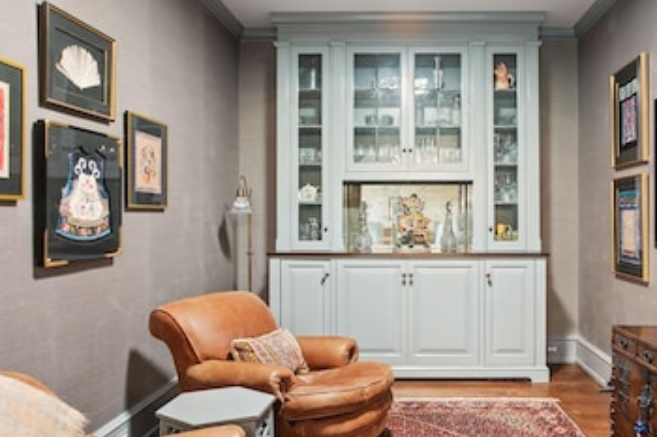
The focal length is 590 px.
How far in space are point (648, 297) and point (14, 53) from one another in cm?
340

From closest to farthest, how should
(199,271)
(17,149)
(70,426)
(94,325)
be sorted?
(70,426) → (17,149) → (94,325) → (199,271)

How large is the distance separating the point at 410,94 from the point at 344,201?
100cm

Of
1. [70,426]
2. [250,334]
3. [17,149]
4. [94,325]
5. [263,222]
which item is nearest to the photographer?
[70,426]

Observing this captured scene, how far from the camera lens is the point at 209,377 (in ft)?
9.41

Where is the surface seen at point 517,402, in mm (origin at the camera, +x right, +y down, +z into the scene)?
(1256, 1222, 3758)

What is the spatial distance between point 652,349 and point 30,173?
2.59 meters

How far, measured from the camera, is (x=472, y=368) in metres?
4.37

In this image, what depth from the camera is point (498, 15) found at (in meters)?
4.49

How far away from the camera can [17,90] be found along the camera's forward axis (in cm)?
235

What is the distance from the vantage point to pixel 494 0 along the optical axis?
13.9 ft

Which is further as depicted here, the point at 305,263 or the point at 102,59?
the point at 305,263

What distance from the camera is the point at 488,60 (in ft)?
15.0

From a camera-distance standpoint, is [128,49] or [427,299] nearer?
[128,49]

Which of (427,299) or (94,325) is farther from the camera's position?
(427,299)

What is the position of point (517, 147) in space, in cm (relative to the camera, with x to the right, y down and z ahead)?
(150, -57, 455)

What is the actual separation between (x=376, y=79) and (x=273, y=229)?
4.98 ft

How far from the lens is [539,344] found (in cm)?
429

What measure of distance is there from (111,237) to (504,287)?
276cm

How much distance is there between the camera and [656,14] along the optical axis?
131 inches

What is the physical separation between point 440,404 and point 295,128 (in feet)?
7.82

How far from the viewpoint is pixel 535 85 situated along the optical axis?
14.8 feet

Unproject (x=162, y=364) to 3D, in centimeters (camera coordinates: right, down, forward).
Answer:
(-94, 86, 360)
